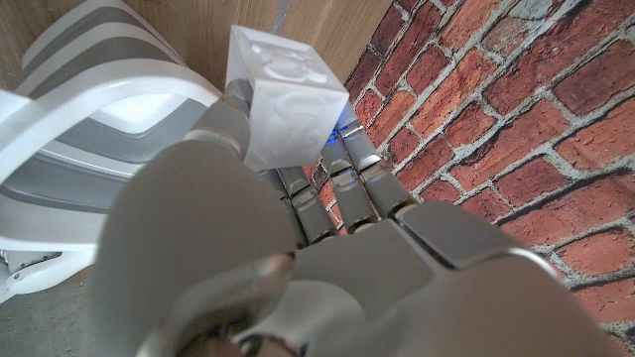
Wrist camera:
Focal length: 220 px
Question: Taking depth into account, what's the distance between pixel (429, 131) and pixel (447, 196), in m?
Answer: 0.141 meters

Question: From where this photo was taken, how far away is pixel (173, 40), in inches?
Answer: 12.6 inches

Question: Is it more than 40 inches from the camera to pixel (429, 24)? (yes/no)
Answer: No

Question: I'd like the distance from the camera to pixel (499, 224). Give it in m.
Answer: 0.436 meters

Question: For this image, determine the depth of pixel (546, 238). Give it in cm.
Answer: 39.1 centimeters

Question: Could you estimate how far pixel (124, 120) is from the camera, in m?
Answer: 0.343 meters

